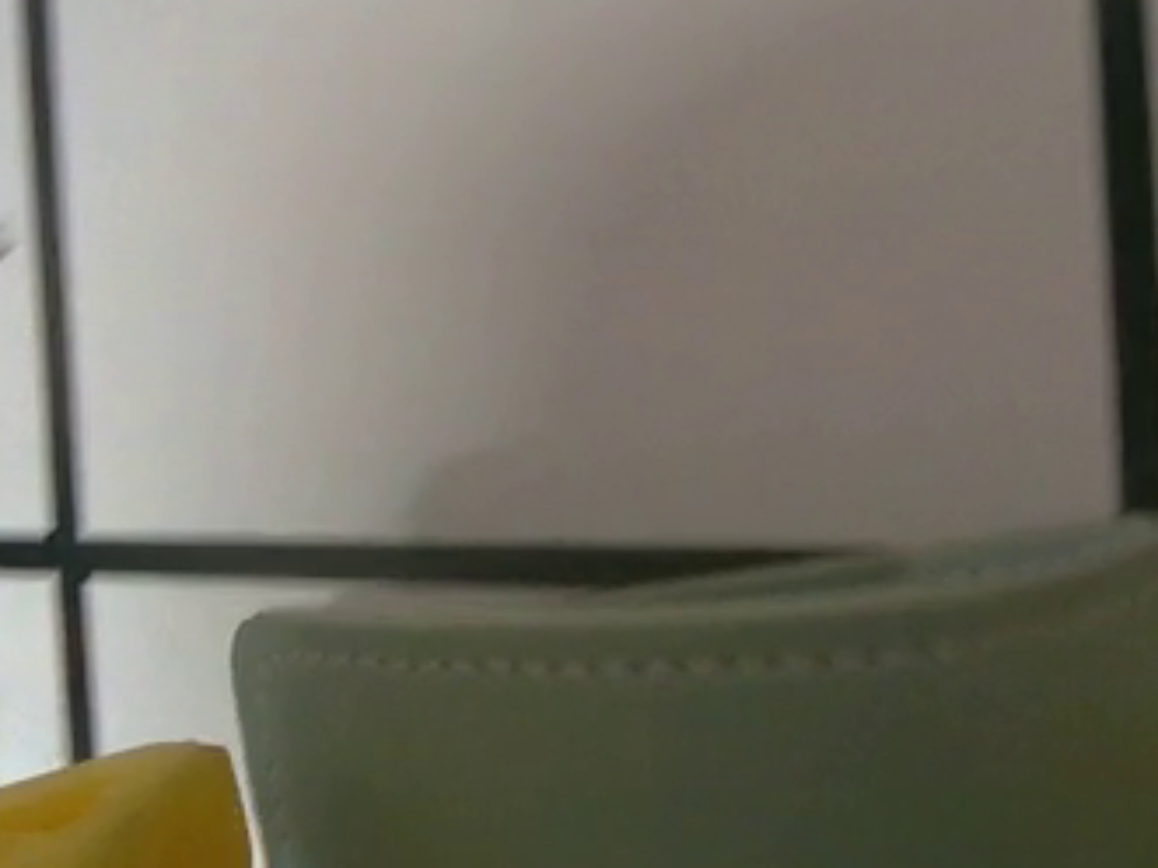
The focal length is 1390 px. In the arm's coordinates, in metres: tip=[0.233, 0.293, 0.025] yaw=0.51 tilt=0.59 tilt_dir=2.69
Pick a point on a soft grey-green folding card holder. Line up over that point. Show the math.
Soft grey-green folding card holder: pixel (844, 841)
Spot straight below the gripper: (739, 808)
Gap right in the picture ≈ 0.008 m
Gap up in the picture ≈ 0.000 m
Picture right, in the arm's axes = (cos(yaw), sin(yaw)) = (cos(0.51), sin(0.51)) = (0.873, 0.488)
Picture up, in the arm's axes = (-sin(yaw), cos(yaw)) = (-0.488, 0.873)
Move = gap right × picture right + gap up × picture up = 0.008 × (0.873, 0.488) + 0.000 × (-0.488, 0.873) = (0.007, 0.004) m
New position = tip + move = (0.233, 0.293) + (0.007, 0.004) = (0.240, 0.297) m
Length of the move = √(0.007² + 0.004²) = 0.008 m
Lined up before the move (within 0.02 m)? 0.008 < 0.02, so yes
